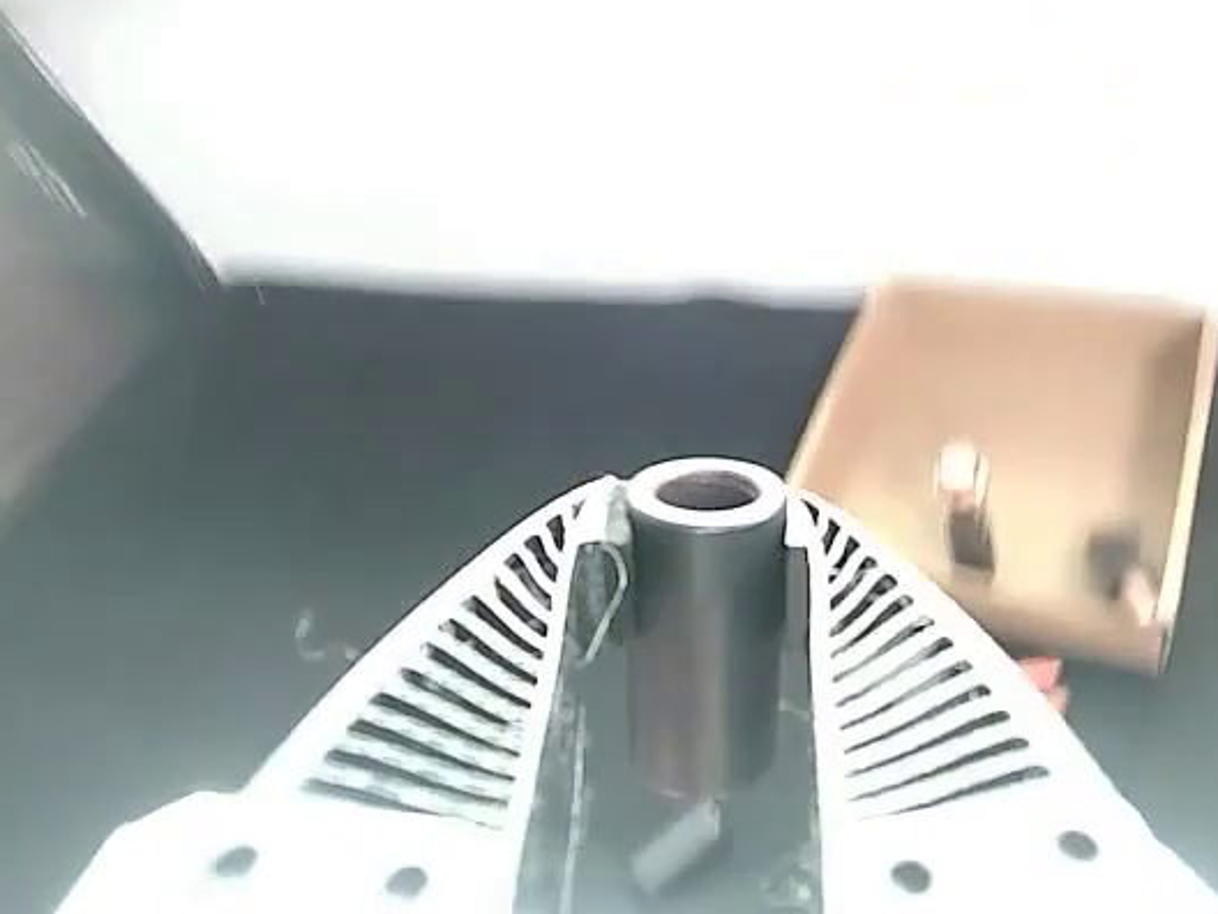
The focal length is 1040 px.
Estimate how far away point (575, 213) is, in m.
0.617
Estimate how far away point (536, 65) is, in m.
0.543
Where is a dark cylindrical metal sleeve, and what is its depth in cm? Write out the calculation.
Location: (716, 677)
Edges: (705, 460), (705, 795)
Size in the image = 795 - 460 = 335 px
Real size ≈ 4.2 cm
Distance from the camera = focal length × real size / size in the image = 1040 × 4.2 / 335 = 13.0 cm
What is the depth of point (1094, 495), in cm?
45.8
